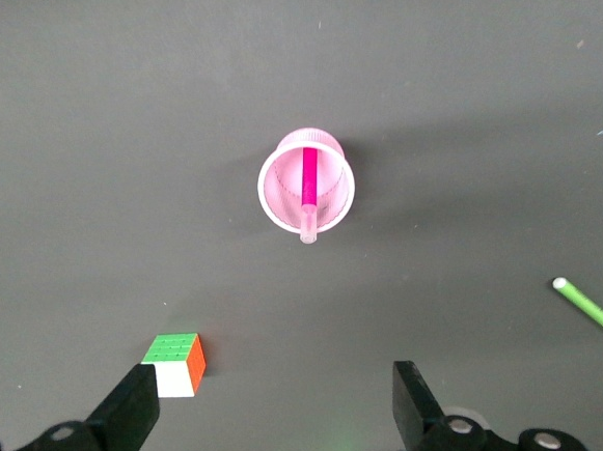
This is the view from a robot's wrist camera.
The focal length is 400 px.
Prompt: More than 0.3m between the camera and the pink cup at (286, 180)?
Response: yes

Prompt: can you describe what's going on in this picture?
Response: a pink cup with a pink marker or pen in it sits on a plain grey surface, with a green stick-like object partly in view at the right edge. a puzzle cube with green, orange and white sides is at the lower left. two black gripper fingers reach in from the bottom.

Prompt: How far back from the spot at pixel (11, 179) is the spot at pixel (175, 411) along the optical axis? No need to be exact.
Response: approximately 0.13m

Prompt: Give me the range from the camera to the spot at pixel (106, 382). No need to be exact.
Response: approximately 0.60m

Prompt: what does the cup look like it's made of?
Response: it looks like it's made of plastic.

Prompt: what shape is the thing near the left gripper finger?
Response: a cube

